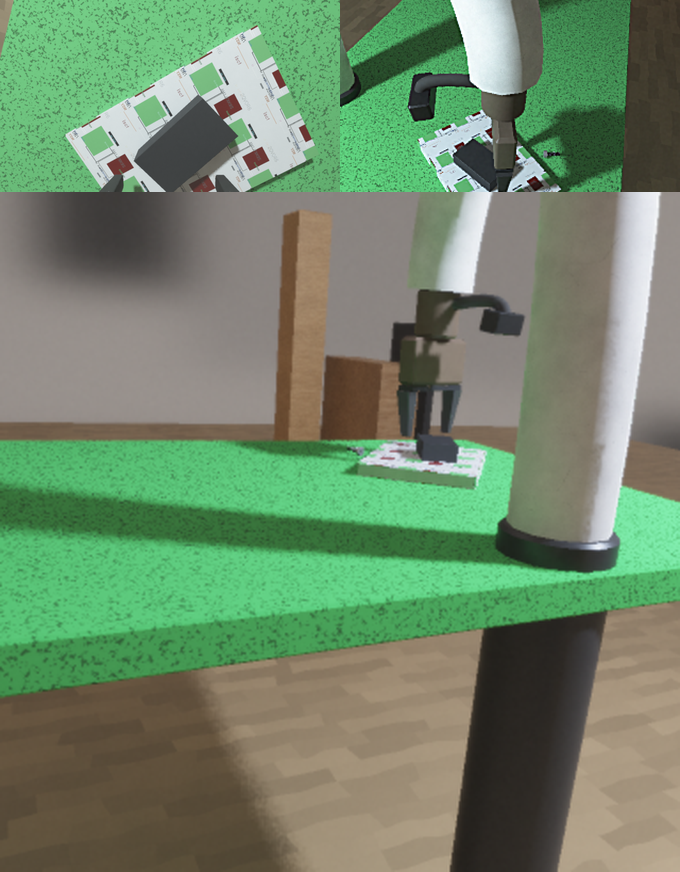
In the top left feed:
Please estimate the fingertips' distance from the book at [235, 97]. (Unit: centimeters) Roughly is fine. Something like 9 centimeters.
